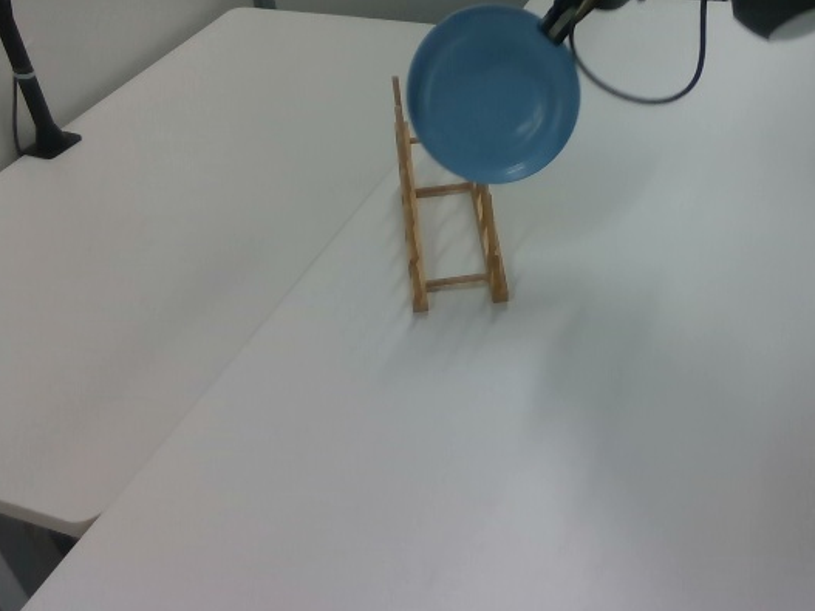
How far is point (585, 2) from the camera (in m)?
0.922
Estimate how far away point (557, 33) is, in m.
0.952
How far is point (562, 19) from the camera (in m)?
0.948
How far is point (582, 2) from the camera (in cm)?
92.4
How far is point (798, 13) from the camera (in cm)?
78.3
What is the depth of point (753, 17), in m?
0.806
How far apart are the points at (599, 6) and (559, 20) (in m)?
0.046
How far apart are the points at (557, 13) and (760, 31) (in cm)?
25.4
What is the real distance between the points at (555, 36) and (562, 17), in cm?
1.9
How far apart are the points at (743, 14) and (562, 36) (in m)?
0.201
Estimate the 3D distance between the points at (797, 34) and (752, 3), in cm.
5.0
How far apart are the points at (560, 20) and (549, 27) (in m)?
0.012
